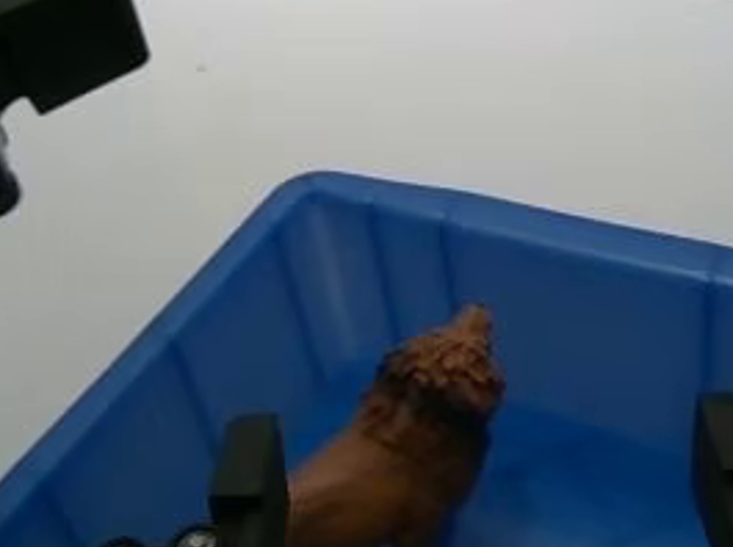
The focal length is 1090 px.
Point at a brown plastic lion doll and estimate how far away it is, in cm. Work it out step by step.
Location: (396, 468)
Endpoints: (334, 436), (472, 494)
Size in the image = √((472 − 334)² + (494 − 436)²) = 150 px
True size ≈ 3.6 cm
Depth = focal length × true size ÷ size in the image = 1090 × 3.6 ÷ 150 = 26.2 cm
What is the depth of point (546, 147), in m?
0.434
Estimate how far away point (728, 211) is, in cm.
39.2
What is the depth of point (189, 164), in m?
0.455
